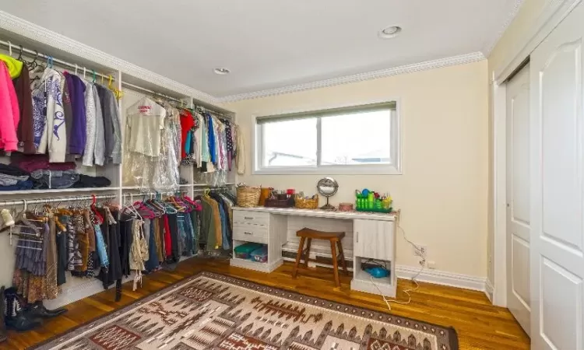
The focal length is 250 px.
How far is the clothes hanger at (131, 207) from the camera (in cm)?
241.2
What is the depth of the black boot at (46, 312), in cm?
190.1
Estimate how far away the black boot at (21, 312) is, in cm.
181.7
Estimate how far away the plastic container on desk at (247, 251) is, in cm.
316.4
